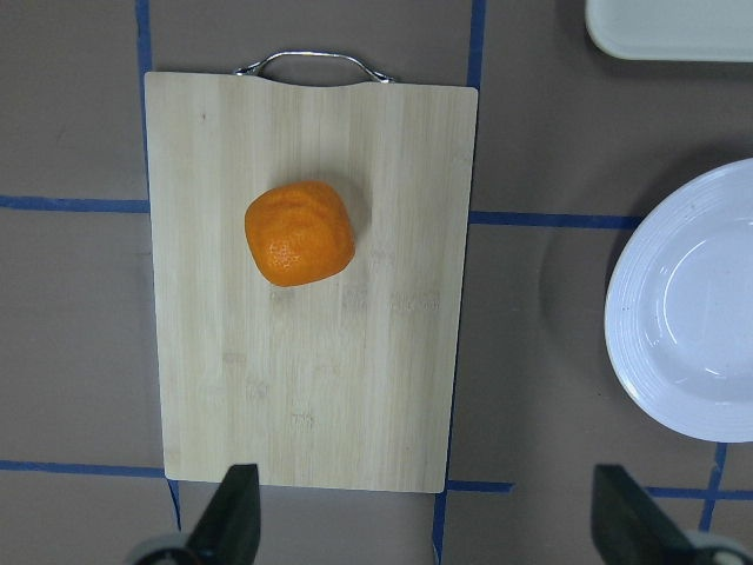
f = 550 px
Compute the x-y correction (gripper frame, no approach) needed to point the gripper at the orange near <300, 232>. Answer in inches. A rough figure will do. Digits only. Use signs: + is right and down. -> [-3, -3]
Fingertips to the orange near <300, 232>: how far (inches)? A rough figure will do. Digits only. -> 9
